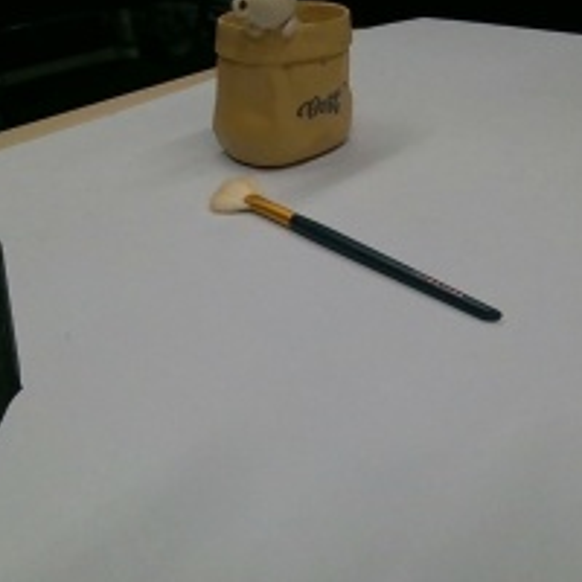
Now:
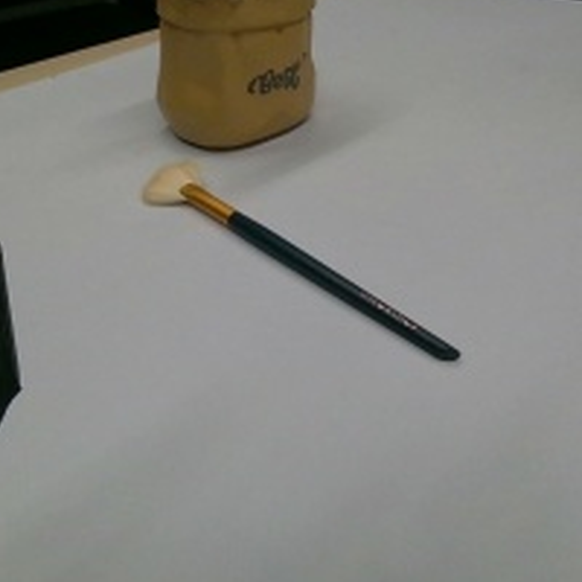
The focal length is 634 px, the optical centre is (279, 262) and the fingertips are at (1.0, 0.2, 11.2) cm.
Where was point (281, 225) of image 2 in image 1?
[335, 224]
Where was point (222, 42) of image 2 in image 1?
[275, 73]
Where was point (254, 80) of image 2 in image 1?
[302, 105]
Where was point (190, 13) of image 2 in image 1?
[247, 50]
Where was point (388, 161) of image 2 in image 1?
[422, 172]
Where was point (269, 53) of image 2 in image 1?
[315, 82]
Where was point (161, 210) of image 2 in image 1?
[227, 218]
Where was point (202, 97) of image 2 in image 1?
[256, 121]
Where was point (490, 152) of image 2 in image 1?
[511, 162]
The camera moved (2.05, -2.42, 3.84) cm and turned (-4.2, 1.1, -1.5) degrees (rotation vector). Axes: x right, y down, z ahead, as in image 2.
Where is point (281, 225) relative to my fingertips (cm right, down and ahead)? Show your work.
Match in image 1: (335, 224)
Lens distortion: small
With the camera's turn undone = (335, 224) rotated by (4.2, -1.1, 1.5) degrees = (325, 178)
Disparity in y = 178 - 225 = -47 px
Pixels from centre = 178 - 262 = -84 px
Depth = (focal length · move down - pixels from centre · move ahead) / disparity = (634 · (-2.42) - (-84) · 3.84) / (-47) = (-1534.28 - (-322.56)) / (-47) = -1211.72 / (-47) = 25.8 cm
Right of the camera = (x - centre x) · depth / focal length = (281 - 279) · 25.8 / 634 = 0.1 cm
Down from the camera = (y - centre y) · depth / focal length = (225 - 262) · 25.8 / 634 = -1.5 cm
Offset = (right, down, depth) - fingertips = (0.1, -1.5, 25.8) - (1.0, 0.2, 11.2) = (-0.9, -1.7, 14.6) cm
Would closing now pinch that exact spot? no
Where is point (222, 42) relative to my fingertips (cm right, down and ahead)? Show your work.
Match in image 1: (275, 73)
Lens distortion: small
With the camera's turn undone = (275, 73) rotated by (4.2, -1.1, 1.5) degrees = (268, 21)
Disparity in x = 268 - 222 = 46 px
Pixels from centre = 268 - 279 = -11 px
Depth = (focal length · move right - pixels from centre · move ahead) / disparity = (634 · 2.05 - (-11) · 3.84) / 46 = (1299.7 - (-42.24)) / 46 = 1341.94 / 46 = 29.2 cm
Right of the camera = (x - centre x) · depth / focal length = (222 - 279) · 29.2 / 634 = -2.6 cm
Down from the camera = (y - centre y) · depth / focal length = (42 - 262) · 29.2 / 634 = -10.1 cm
Offset = (right, down, depth) - fingertips = (-2.6, -10.1, 29.2) - (1.0, 0.2, 11.2) = (-3.6, -10.3, 18.0) cm
Would closing now pinch that exact spot? no
